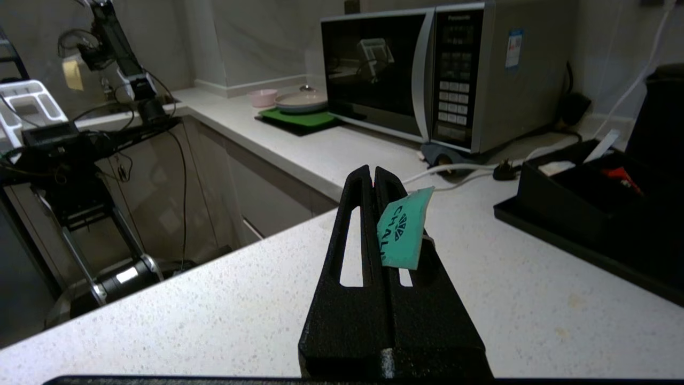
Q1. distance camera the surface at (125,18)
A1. The depth is 163.6 centimeters.

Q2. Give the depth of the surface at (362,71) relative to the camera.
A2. Looks like 82.9 centimeters.

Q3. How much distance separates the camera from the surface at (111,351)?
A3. Looks like 35.5 centimeters.

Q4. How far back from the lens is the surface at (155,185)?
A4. It's roughly 146.8 centimeters from the lens.

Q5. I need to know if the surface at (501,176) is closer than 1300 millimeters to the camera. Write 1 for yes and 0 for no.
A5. 1

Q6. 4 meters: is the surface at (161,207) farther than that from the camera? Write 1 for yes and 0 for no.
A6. 0

